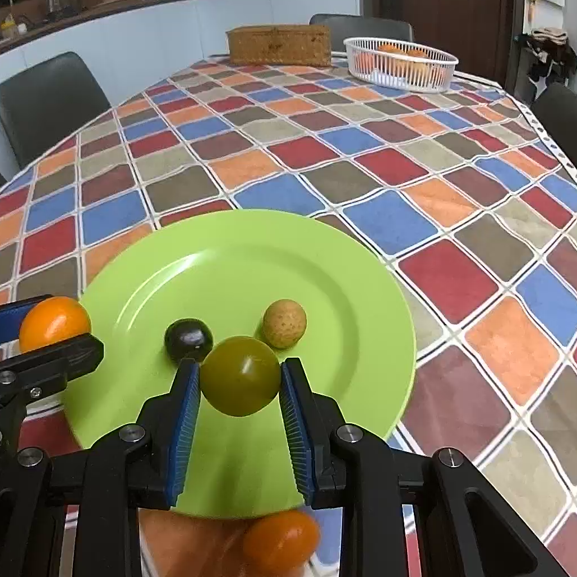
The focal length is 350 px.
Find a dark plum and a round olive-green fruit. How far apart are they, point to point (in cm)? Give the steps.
Dark plum: pixel (188, 338), depth ~ 19.1 cm
Round olive-green fruit: pixel (241, 383), depth ~ 10.9 cm
Difference in the image plane ~ 2.9 cm
Depth difference = 19.1 - 10.9 = 8.2 cm
Total distance = sqrt(difference in the image plane**2 + depth difference**2) = sqrt(2.9**2 + 8.2**2) = 8.7 cm
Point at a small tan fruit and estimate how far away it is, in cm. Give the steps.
Location: (284, 316)
Opposite edges: (266, 310), (300, 338)
Span in the image = sqrt((300 - 266)**2 + (338 - 310)**2) = 44 px
True span ~ 2.5 cm
Depth = focal length * true span / span in the image = 350 * 2.5 / 44 = 19.9 cm
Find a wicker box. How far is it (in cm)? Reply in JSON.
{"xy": [278, 44], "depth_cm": 69.7}
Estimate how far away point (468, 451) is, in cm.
14.4
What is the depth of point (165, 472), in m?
0.069
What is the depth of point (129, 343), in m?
0.215
